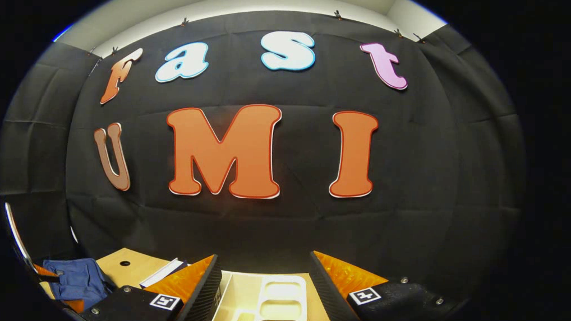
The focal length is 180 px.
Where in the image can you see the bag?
[77, 281]

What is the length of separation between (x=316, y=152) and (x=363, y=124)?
0.18 m

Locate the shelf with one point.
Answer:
(235, 320)

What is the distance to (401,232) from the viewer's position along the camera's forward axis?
52.9 centimetres

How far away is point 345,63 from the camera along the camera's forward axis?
1.670 ft

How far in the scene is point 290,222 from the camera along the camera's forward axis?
0.51 meters

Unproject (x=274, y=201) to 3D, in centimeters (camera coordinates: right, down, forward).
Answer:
(-3.1, 13.1, 49.5)

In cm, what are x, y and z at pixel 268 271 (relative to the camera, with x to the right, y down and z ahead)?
(-4.9, 48.0, 56.3)

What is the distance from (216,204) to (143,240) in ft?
1.49

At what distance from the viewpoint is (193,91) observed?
0.47 m

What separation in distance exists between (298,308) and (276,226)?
297 mm

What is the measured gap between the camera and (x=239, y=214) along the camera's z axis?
501 mm

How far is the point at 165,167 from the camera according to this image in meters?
0.47

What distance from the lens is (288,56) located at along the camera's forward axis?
1.628 ft

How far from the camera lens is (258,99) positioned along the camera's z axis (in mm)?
480

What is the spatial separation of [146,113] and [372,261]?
1027mm
